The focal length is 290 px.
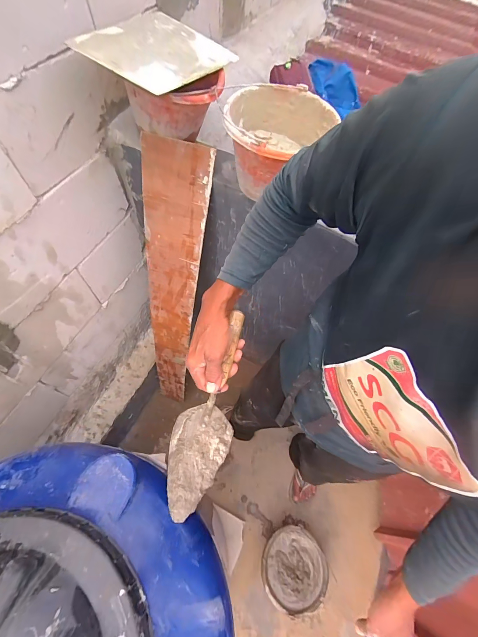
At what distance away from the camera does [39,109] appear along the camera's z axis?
57.7 centimetres

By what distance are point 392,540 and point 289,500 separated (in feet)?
1.293

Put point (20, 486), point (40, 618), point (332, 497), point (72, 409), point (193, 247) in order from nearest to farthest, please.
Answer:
1. point (40, 618)
2. point (20, 486)
3. point (193, 247)
4. point (72, 409)
5. point (332, 497)

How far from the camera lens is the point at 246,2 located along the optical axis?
1.010m

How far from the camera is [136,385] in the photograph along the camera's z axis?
1.285 meters

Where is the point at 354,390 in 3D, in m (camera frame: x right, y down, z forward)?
(0.132, 0.082, 0.334)

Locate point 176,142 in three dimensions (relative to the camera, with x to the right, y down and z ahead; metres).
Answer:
(-0.147, -0.414, 0.684)

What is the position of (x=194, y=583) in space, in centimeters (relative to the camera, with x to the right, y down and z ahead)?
(-7.4, 43.5, 48.0)

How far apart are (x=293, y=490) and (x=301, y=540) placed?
0.212 meters

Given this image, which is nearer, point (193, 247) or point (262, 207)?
point (262, 207)

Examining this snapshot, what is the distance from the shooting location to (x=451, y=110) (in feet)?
0.524

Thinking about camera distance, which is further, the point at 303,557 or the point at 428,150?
the point at 303,557

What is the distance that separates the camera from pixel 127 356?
4.167 ft

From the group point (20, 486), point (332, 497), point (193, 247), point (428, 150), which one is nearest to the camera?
point (428, 150)

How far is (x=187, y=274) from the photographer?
905 millimetres

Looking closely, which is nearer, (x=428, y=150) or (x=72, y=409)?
(x=428, y=150)

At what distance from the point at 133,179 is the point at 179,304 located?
0.397 metres

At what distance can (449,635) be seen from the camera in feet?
2.453

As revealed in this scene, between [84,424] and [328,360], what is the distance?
1117mm

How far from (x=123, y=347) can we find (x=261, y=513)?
0.908m

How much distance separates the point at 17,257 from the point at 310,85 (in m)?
0.944

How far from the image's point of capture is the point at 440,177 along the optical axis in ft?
0.572

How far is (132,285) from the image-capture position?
1096 mm
